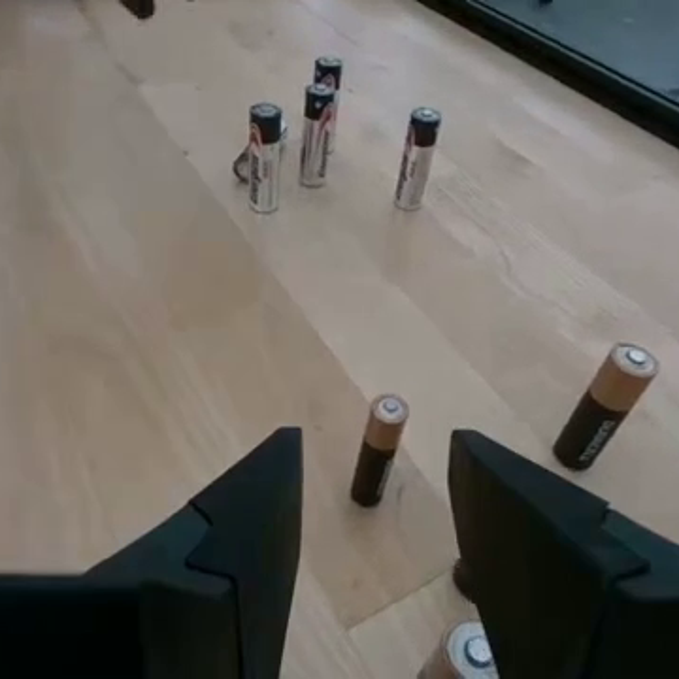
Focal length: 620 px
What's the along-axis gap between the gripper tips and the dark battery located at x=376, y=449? Around 0.049 metres.
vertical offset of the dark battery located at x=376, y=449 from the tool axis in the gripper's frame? 0.028 metres down.
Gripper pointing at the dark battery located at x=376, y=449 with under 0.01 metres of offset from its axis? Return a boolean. False
